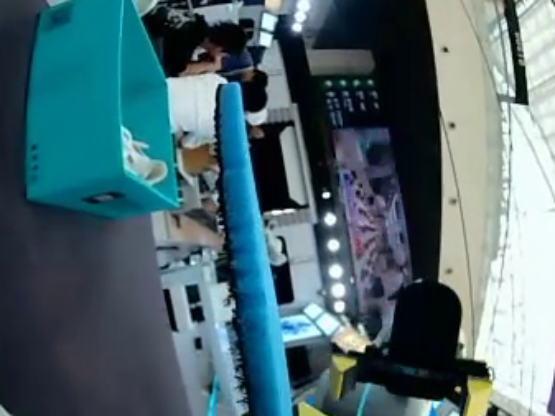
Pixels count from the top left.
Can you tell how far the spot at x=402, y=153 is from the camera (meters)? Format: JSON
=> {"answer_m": 6.53}
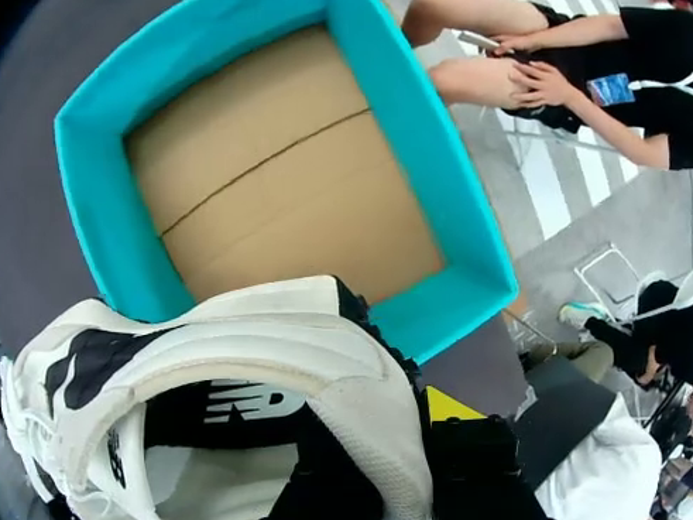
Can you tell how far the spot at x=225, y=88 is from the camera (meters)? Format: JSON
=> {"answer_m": 0.29}
